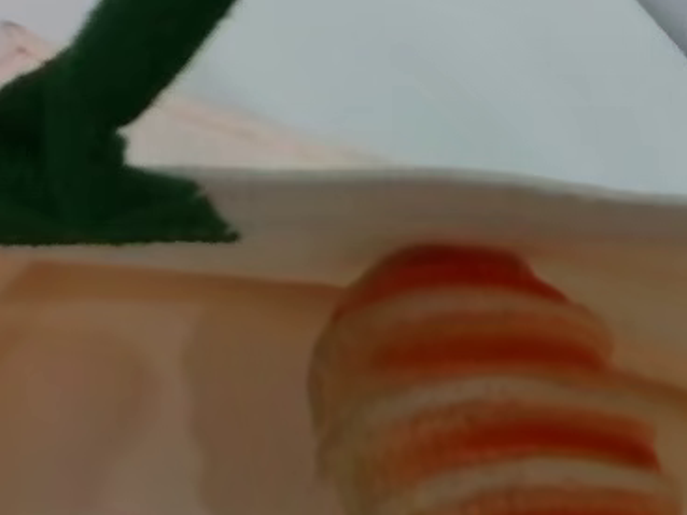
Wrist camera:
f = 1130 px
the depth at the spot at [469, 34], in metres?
0.507 m
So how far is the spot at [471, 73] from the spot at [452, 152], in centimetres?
5.5 cm
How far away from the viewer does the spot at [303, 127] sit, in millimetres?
435 mm
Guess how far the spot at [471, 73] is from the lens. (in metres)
0.487 m
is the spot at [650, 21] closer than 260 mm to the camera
No
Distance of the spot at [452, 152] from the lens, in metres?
0.448 m
